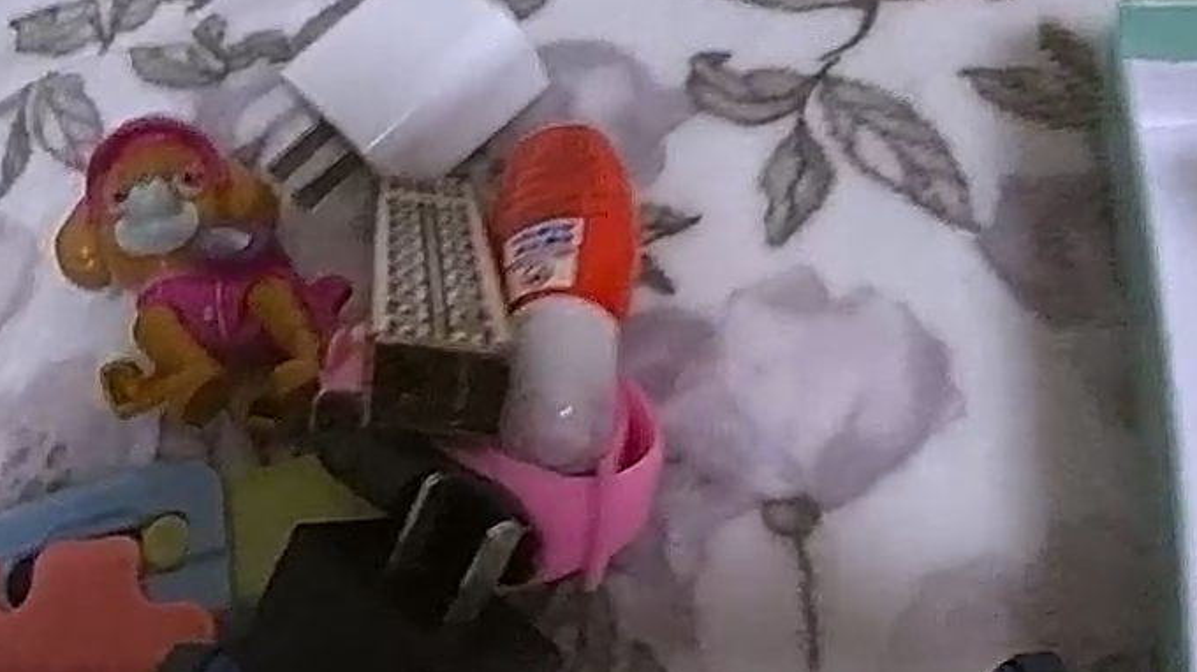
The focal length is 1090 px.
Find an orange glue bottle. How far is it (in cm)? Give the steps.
Location: (569, 236)
Edge pixels: (507, 301), (630, 295)
Size in pixels = sqrt((630 - 507)**2 + (301 - 295)**2) = 123 px
Real size ~ 2.0 cm
Depth = focal length * real size / size in pixels = 1090 * 2.0 / 123 = 17.7 cm
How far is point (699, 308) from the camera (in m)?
0.199
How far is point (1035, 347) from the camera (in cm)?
17.9
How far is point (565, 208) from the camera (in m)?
0.187
